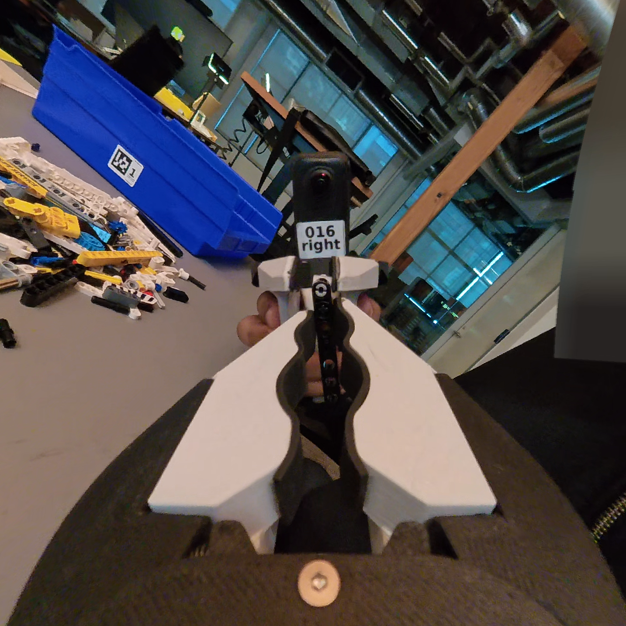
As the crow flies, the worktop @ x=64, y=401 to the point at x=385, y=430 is 6.4 inches.
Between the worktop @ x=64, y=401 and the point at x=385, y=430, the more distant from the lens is the worktop @ x=64, y=401.
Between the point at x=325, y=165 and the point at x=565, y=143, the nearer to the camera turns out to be the point at x=325, y=165.
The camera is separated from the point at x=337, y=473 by 12.3 inches.
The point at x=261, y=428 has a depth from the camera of 3.1 inches.
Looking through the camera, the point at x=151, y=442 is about 3.0 inches away.
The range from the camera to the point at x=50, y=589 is 2.0 inches.
